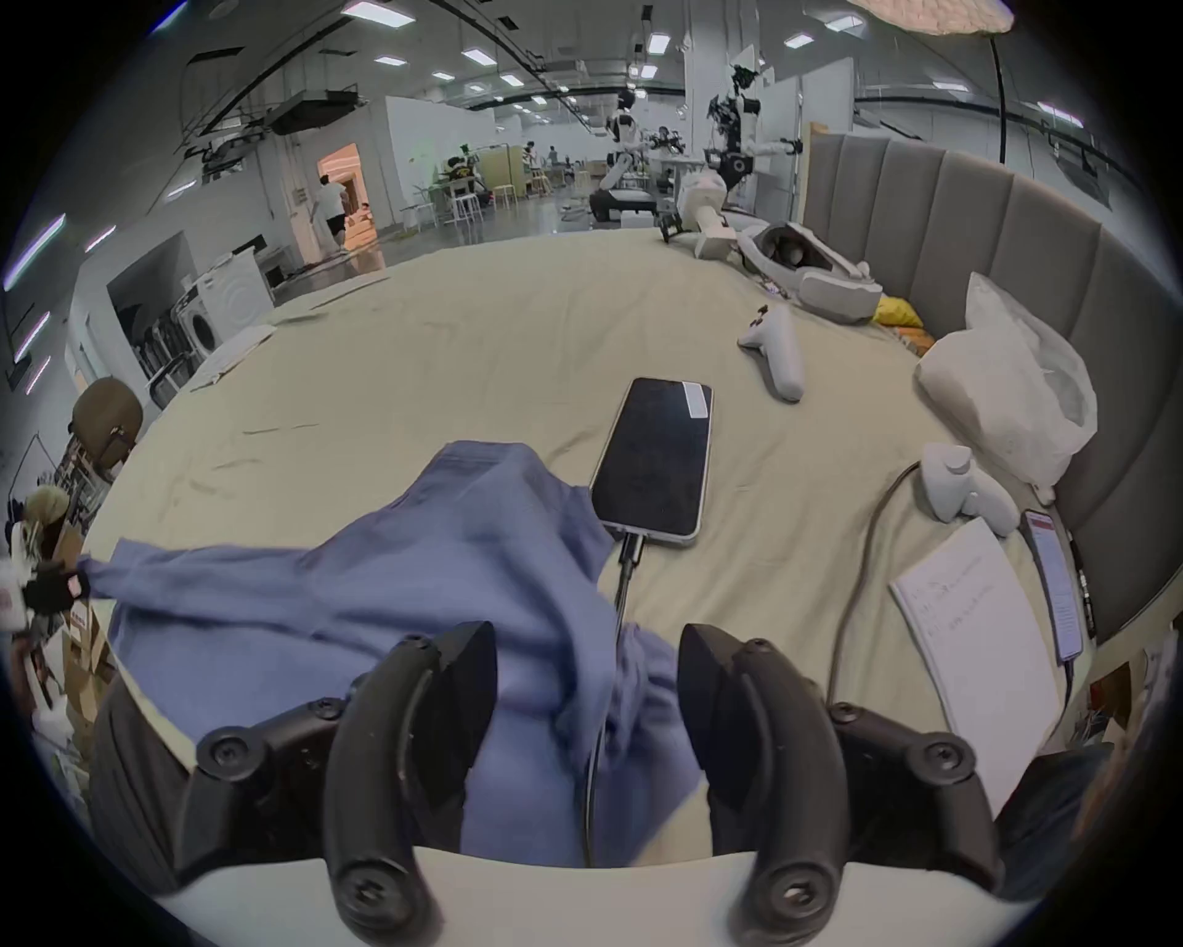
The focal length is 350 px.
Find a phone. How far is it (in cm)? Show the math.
Location: (650, 471)
Edges: (602, 452), (707, 466)
Span in the image = √((707 − 602)² + (466 − 452)²) = 106 px
Real span ≈ 7.2 cm
Depth = focal length × real span ÷ span in the image = 350 × 7.2 ÷ 106 = 23.8 cm
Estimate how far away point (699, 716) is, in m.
0.099
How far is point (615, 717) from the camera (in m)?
0.131
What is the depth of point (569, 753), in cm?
12.3
